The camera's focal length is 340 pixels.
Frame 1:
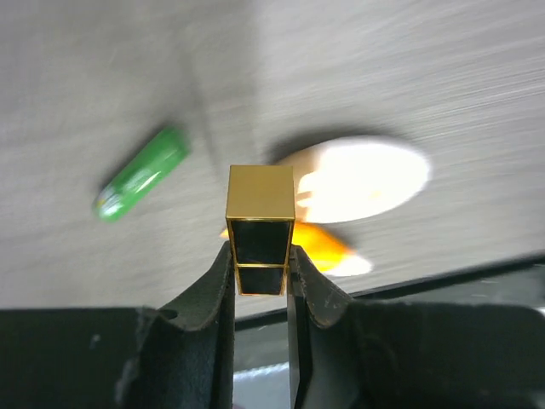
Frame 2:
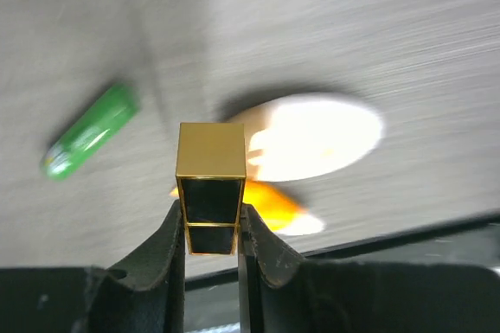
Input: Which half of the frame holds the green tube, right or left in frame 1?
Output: left
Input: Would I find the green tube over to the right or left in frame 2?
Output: left
